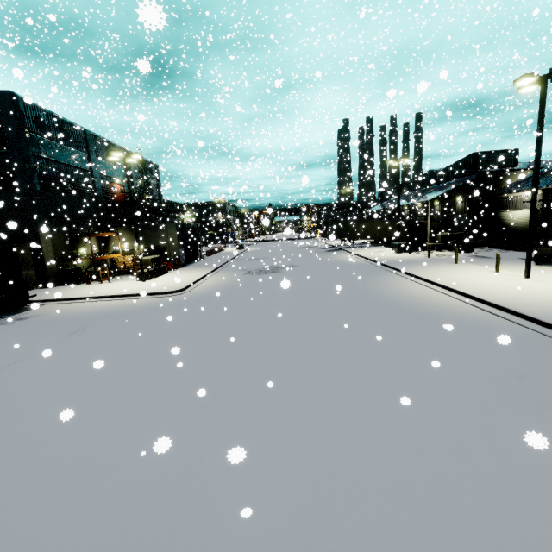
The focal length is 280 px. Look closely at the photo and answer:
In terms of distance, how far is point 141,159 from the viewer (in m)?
37.5

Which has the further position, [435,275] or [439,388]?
[435,275]

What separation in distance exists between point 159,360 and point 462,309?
11887mm

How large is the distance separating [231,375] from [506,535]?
5804 millimetres

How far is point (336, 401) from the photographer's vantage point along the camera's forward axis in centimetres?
611

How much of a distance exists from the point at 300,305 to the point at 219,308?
4.17 m

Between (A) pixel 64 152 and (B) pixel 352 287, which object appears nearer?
(B) pixel 352 287

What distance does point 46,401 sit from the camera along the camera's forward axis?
6.92 meters

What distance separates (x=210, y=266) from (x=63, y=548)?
2661 centimetres

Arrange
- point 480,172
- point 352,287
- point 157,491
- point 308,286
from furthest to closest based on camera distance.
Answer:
point 480,172
point 308,286
point 352,287
point 157,491

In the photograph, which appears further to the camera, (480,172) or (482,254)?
(480,172)

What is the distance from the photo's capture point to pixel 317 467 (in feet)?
14.6

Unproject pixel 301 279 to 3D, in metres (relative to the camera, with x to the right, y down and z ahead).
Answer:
(1.86, 0.28, 20.22)

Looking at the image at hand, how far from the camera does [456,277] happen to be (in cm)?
1630

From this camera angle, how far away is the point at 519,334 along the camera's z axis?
880 centimetres

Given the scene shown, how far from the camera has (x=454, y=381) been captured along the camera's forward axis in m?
6.54

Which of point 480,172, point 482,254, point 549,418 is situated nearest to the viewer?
point 549,418

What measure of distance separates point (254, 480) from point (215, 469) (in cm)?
73

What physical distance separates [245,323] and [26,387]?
6968 mm

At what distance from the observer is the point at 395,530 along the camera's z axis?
349 cm

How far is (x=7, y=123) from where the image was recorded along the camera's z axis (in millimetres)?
20688

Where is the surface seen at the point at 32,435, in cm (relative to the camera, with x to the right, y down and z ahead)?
(-504, 331, 571)

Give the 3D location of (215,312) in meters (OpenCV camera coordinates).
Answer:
(-2.98, 1.80, 13.52)
